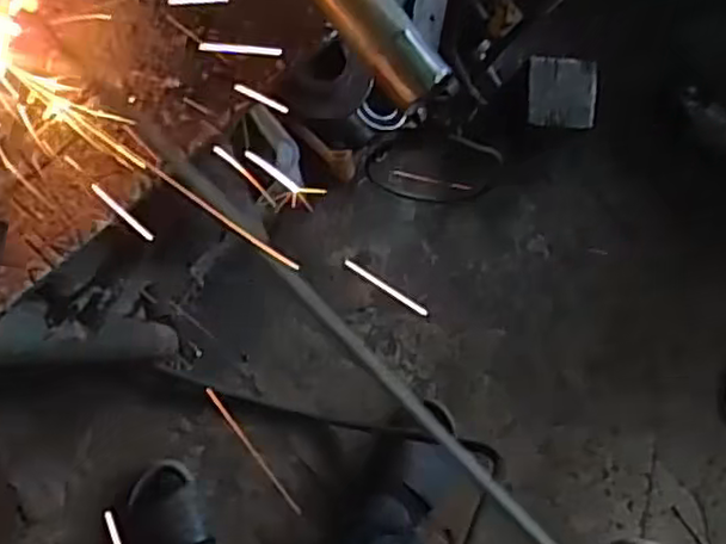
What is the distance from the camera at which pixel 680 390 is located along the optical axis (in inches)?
46.48

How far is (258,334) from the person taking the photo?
1.171 m

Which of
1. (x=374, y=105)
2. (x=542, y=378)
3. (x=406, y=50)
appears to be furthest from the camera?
(x=542, y=378)

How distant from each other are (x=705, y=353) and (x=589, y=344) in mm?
170

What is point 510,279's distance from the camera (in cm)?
120.2

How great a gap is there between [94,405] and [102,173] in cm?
93.3

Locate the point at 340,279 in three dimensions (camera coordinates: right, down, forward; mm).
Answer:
(-33, 12, 1195)

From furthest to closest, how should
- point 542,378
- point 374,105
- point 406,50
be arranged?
1. point 542,378
2. point 374,105
3. point 406,50

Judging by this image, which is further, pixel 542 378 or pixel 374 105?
pixel 542 378

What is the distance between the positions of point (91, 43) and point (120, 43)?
0.010 m

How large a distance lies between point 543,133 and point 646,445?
49.6cm

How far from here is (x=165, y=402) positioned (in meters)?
1.170

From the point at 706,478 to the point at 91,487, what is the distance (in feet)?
2.962

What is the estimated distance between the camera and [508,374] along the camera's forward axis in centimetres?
119.9

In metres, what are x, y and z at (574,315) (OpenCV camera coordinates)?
(0.322, 0.066, 1.202)

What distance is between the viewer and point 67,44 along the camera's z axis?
0.297m

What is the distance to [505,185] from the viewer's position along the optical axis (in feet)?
3.873

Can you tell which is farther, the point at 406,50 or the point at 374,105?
the point at 374,105

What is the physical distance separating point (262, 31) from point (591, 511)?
1069mm

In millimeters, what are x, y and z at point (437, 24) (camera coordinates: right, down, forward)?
(100, -332, 1070)

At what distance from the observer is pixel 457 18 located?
109.7 centimetres

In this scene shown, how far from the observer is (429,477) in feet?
3.681
